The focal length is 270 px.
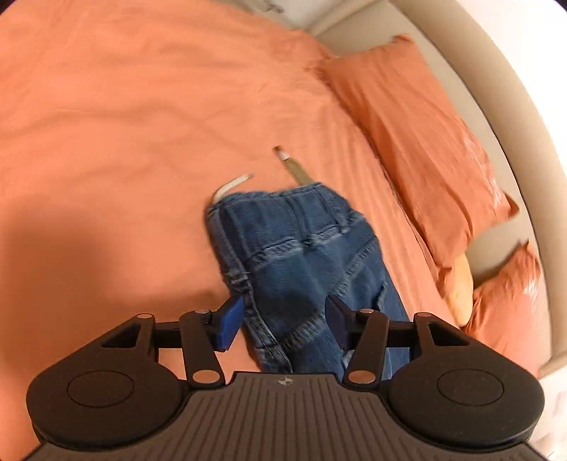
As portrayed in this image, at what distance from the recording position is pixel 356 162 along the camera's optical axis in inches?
17.27

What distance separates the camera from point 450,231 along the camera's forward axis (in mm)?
541

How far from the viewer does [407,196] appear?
0.556m

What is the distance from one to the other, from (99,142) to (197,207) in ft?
0.286

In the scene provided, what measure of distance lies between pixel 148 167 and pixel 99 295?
0.093 m

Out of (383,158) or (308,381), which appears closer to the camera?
(308,381)

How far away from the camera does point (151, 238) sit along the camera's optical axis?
0.146 m

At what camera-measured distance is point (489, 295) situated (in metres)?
0.631

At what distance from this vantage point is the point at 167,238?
0.505 ft

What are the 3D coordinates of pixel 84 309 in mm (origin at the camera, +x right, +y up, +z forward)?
(-102, -37, 101)

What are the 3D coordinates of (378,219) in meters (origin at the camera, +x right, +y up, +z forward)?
(0.154, 0.029, 0.410)

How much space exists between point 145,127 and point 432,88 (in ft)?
2.261

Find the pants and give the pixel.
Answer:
(305,248)

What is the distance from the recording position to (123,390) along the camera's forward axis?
0.155ft

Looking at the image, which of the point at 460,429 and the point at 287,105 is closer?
the point at 460,429

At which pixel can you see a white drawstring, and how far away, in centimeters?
(232, 184), 20.9 centimeters

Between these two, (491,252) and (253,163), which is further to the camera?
(491,252)

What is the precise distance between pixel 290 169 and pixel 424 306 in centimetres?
36.0

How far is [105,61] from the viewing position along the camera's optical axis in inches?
5.86
